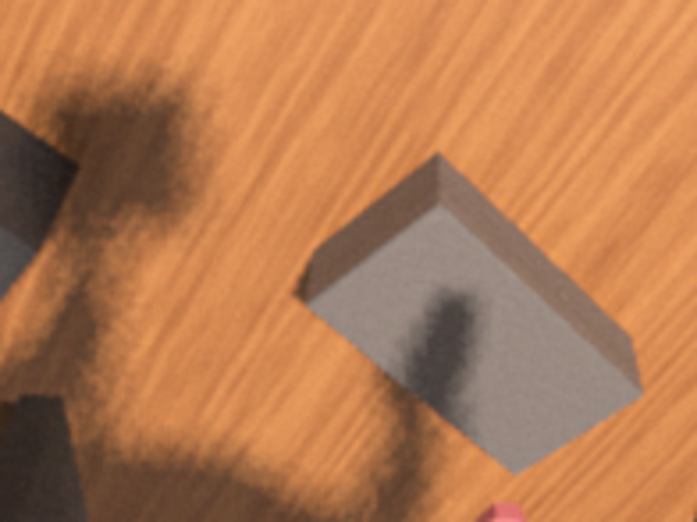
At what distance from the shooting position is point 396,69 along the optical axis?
0.257 metres

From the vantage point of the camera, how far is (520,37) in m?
0.251

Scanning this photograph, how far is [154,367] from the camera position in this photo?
0.313m

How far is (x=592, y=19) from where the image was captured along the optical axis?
24.7 cm

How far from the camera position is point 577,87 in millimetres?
257

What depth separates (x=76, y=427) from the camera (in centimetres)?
32.8

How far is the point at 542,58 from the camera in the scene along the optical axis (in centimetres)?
25.3

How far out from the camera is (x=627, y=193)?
0.272 m
